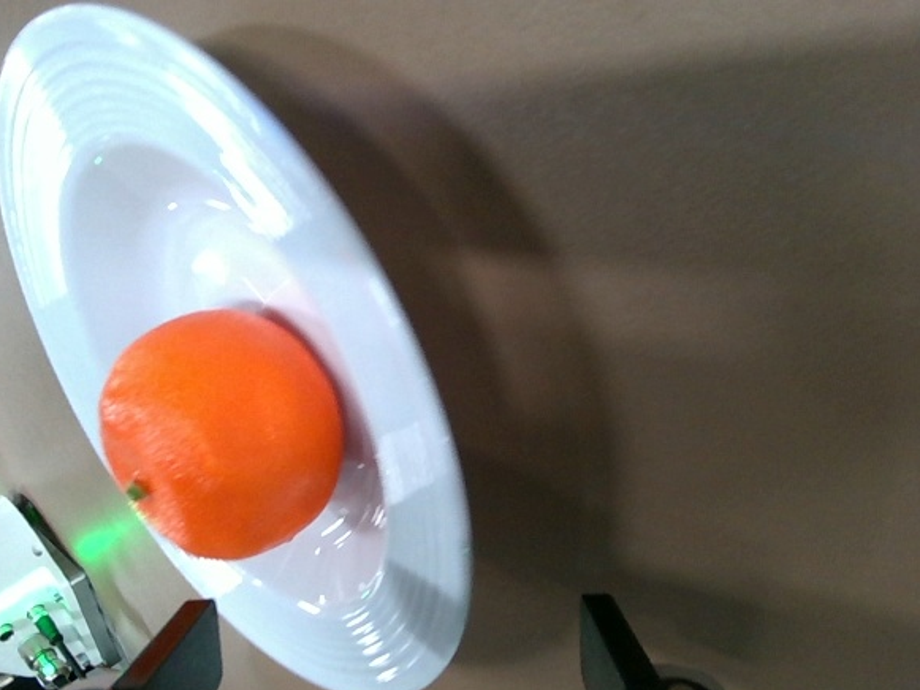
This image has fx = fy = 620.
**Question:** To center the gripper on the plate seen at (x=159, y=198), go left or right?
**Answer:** left

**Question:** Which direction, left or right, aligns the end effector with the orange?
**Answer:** left

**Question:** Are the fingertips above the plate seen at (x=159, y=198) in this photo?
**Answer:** no

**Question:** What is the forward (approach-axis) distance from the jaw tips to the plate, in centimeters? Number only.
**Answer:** 3.8

